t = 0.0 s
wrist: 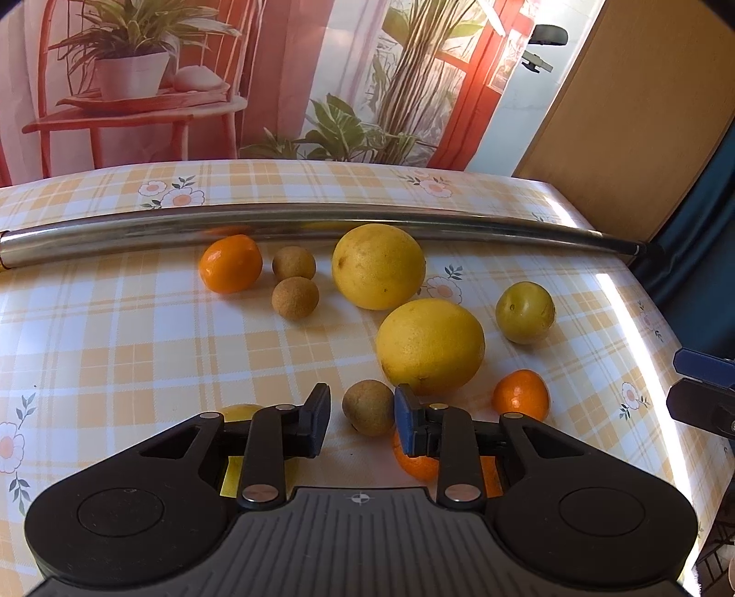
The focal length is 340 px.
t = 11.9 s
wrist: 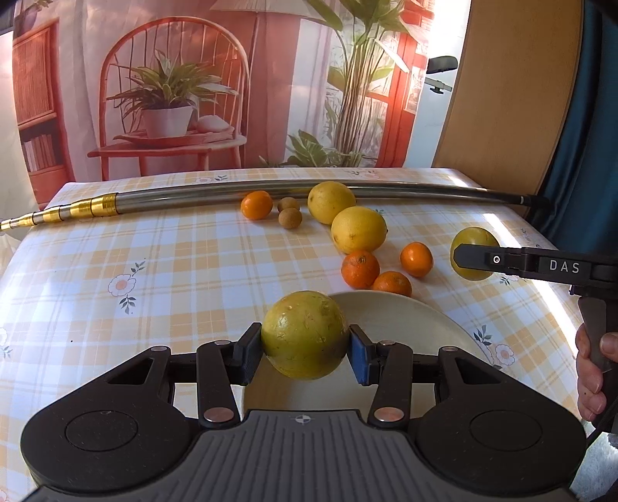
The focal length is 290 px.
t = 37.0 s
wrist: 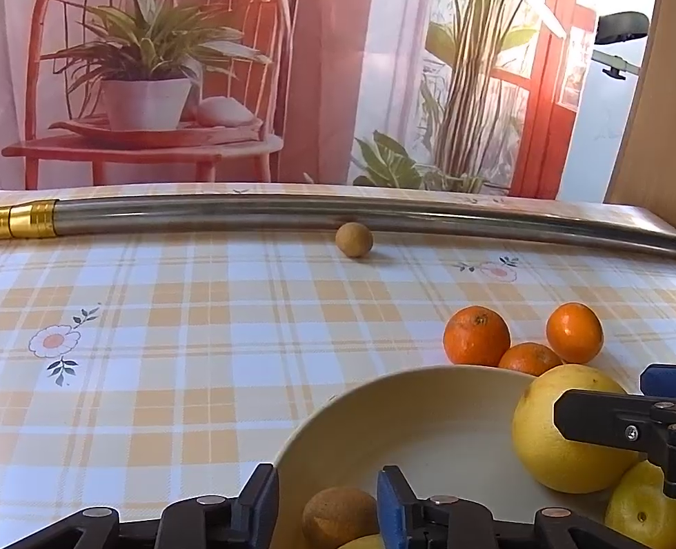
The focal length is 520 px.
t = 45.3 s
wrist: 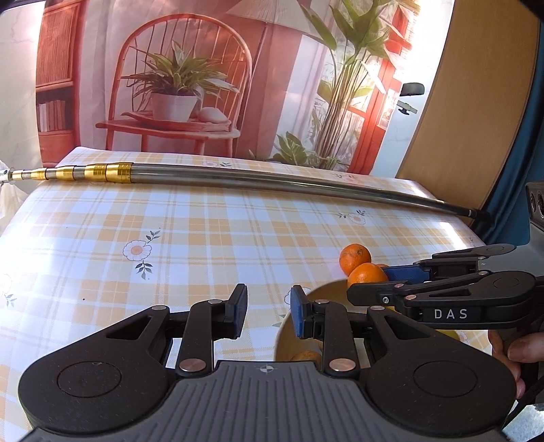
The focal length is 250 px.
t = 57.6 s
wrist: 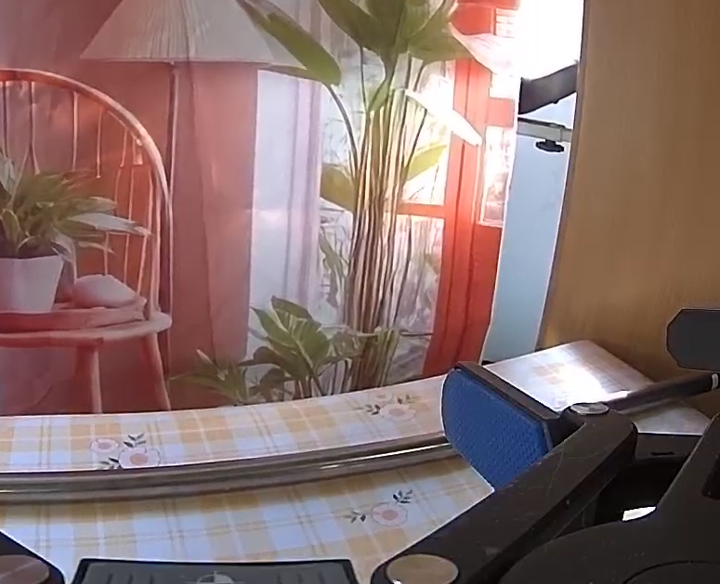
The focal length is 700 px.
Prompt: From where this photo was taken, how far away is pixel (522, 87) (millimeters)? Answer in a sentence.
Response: The distance between the camera and pixel (522, 87) comes out to 1126 millimeters.

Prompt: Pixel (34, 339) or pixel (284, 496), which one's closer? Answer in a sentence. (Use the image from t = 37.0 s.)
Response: Weighing pixel (284, 496) against pixel (34, 339) for camera distance, the nearer is pixel (284, 496).

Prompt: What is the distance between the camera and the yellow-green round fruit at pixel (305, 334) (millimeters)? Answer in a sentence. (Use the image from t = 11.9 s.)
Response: The image puts the yellow-green round fruit at pixel (305, 334) at a depth of 126 millimeters.

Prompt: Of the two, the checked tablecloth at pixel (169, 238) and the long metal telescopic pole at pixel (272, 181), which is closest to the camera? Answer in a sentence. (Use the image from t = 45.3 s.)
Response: Weighing the checked tablecloth at pixel (169, 238) against the long metal telescopic pole at pixel (272, 181) for camera distance, the nearer is the checked tablecloth.

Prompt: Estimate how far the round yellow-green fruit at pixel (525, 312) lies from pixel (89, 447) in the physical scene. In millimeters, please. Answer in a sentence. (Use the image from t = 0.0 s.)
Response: The distance of pixel (89, 447) from the round yellow-green fruit at pixel (525, 312) is about 283 millimeters.

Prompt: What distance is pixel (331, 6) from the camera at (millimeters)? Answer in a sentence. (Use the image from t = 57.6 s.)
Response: Pixel (331, 6) has a depth from the camera of 847 millimeters.

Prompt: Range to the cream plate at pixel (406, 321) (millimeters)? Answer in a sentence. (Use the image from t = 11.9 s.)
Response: From the lens, the cream plate at pixel (406, 321) is about 241 millimeters away.

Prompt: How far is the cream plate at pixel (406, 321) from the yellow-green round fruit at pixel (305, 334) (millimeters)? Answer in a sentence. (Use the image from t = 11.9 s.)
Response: A string stretched from the cream plate at pixel (406, 321) to the yellow-green round fruit at pixel (305, 334) would measure 147 millimeters.

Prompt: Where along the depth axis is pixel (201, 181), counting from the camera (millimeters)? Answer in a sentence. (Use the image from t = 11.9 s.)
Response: The camera is separated from pixel (201, 181) by 431 millimeters.

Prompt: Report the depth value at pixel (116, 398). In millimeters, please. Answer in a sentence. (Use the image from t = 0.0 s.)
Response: Relative to the camera, pixel (116, 398) sits at a depth of 146 millimeters.

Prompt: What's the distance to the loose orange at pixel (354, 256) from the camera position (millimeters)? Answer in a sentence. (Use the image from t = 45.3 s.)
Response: The image puts the loose orange at pixel (354, 256) at a depth of 270 millimeters.

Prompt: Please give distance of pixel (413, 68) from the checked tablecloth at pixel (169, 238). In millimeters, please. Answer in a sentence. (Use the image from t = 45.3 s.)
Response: The checked tablecloth at pixel (169, 238) lies at a distance from pixel (413, 68) of about 917 millimeters.

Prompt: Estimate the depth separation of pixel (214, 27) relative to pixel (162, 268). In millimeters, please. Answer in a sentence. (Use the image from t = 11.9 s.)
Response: Along the optical axis, pixel (214, 27) lies beyond pixel (162, 268) by 229 millimeters.

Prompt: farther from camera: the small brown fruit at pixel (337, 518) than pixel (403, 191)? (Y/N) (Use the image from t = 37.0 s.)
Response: N

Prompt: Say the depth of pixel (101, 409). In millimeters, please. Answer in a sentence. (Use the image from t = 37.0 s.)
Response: The z-distance from the camera to pixel (101, 409) is 224 millimeters.

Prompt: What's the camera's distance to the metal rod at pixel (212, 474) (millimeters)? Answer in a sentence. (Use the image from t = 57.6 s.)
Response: The metal rod at pixel (212, 474) lies at roughly 564 millimeters from the camera.

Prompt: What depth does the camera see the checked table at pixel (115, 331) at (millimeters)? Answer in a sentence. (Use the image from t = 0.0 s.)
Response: The image puts the checked table at pixel (115, 331) at a depth of 168 millimeters.

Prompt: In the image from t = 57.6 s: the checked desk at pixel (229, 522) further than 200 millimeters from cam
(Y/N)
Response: Y

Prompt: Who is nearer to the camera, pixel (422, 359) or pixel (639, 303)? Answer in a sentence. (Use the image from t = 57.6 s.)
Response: Of pixel (422, 359) and pixel (639, 303), the camera is closer to pixel (639, 303).

